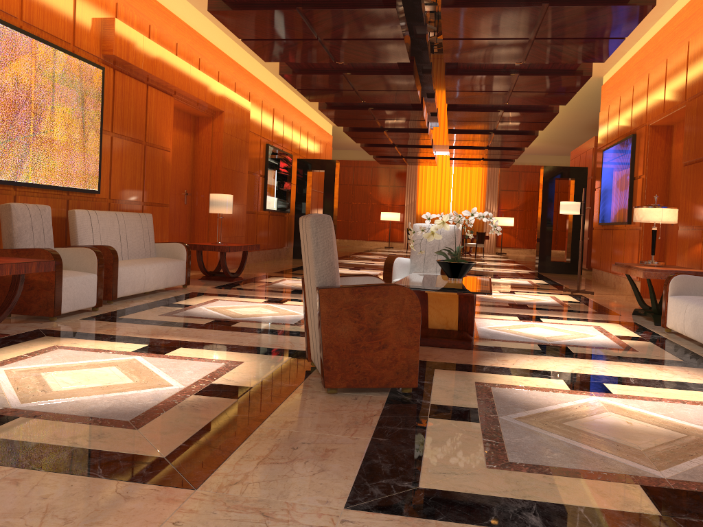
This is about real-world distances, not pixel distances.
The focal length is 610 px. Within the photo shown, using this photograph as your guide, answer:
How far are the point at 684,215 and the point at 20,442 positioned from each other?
7.57m

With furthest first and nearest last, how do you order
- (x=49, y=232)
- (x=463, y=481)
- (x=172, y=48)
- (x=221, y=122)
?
(x=221, y=122) > (x=172, y=48) > (x=49, y=232) > (x=463, y=481)

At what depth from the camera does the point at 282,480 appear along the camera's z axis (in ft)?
7.03

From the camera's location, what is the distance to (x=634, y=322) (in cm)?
655

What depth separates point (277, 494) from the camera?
2033 mm

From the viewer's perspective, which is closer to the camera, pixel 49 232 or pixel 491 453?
pixel 491 453

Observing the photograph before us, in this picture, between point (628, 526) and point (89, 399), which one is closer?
point (628, 526)

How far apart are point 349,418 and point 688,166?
646 cm

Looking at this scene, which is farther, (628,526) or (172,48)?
(172,48)

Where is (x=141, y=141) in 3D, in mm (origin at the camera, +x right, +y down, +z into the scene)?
(-2770, -1288, 8033)

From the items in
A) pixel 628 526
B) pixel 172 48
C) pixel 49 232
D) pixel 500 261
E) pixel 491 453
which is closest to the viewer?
pixel 628 526

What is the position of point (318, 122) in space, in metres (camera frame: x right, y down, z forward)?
(-0.99, -3.48, 18.16)

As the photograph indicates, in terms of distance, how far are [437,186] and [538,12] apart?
19.5m

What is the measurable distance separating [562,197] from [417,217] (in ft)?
19.8

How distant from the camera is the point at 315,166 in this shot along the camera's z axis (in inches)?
593

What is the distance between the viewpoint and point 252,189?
40.8ft

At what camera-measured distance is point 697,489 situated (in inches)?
87.9

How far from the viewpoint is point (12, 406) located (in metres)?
2.81

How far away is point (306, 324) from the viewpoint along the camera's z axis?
12.5ft

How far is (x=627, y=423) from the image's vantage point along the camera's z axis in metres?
2.99

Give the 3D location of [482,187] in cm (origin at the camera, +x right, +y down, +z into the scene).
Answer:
(551, -217, 2561)

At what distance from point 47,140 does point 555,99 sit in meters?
8.23

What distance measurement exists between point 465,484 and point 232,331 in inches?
122
